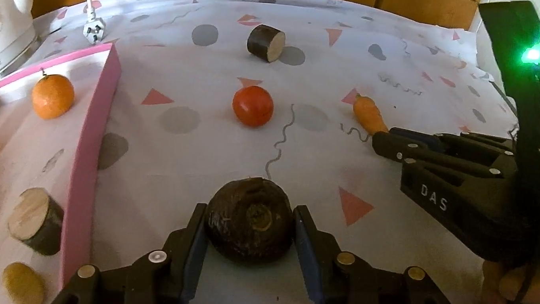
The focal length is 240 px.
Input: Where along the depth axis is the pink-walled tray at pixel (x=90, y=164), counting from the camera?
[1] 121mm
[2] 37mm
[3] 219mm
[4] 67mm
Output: 1
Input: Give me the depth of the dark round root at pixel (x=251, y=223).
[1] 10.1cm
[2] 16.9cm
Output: 1
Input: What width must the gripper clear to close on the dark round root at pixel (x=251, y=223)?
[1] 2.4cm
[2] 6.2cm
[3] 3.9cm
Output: 3
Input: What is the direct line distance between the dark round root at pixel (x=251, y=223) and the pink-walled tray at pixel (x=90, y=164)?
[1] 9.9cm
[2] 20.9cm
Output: 1
